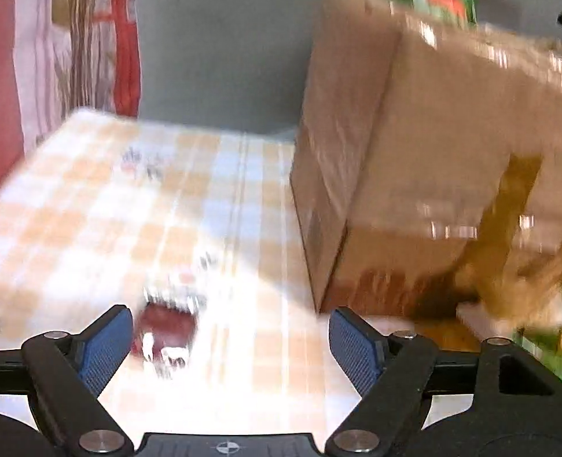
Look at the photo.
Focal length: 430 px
Compute the depth of pixel <426, 246> in camera coordinates. Answer: 28.7 centimetres
Depth check: is pixel <385, 392> in front of pixel <281, 354> from the camera's point of view? Answer: yes
Report the depth value at pixel <92, 238>. Answer: 35.0 centimetres
